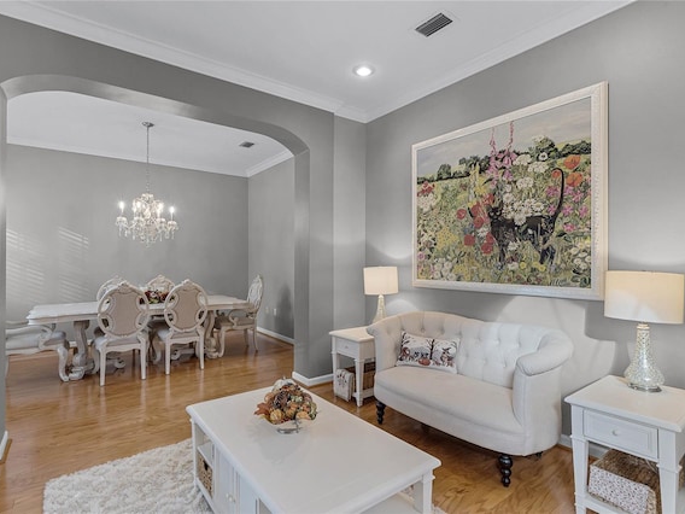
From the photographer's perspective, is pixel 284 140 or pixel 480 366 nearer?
pixel 480 366

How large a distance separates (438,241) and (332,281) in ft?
4.26

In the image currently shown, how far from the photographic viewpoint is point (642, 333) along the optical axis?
2.05 metres

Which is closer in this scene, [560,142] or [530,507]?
[530,507]

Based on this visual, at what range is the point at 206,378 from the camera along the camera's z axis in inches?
172

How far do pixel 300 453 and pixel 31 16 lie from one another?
3340 millimetres

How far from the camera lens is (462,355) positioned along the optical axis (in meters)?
3.01

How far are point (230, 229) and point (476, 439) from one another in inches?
240

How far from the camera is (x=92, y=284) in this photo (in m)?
6.01

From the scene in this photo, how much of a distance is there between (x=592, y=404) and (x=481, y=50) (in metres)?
2.74

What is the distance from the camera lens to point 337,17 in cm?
271

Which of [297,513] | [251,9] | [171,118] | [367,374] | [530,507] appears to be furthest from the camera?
[171,118]

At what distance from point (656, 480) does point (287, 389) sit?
1962 mm

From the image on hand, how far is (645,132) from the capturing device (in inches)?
90.5

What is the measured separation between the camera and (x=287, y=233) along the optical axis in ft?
20.6

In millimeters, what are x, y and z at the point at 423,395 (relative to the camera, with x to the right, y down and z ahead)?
(560, 947, 2566)

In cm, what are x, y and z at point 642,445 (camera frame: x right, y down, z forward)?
(139, 88, 172)

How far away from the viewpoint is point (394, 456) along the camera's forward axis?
168cm

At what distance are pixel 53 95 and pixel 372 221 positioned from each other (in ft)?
12.0

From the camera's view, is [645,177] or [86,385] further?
[86,385]

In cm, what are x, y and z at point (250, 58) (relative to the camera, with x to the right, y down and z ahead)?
(-80, -172, 327)

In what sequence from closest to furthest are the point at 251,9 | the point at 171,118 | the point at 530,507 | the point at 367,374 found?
the point at 530,507 < the point at 251,9 < the point at 367,374 < the point at 171,118

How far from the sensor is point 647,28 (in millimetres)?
2295
